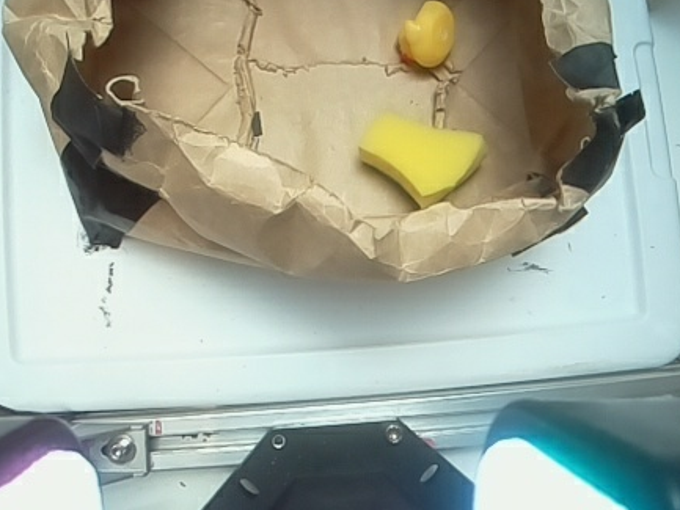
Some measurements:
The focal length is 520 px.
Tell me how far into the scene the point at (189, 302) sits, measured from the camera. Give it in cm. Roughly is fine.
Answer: Somewhere near 30 centimeters.
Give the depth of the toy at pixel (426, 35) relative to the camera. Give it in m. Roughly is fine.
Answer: Roughly 0.30 meters from the viewpoint.
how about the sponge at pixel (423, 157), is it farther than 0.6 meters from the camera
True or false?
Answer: False.
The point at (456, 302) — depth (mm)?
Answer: About 317 millimeters.
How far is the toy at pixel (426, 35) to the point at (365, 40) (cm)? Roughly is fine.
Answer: Roughly 4 centimeters.
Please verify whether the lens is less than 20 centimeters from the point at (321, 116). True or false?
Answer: False.
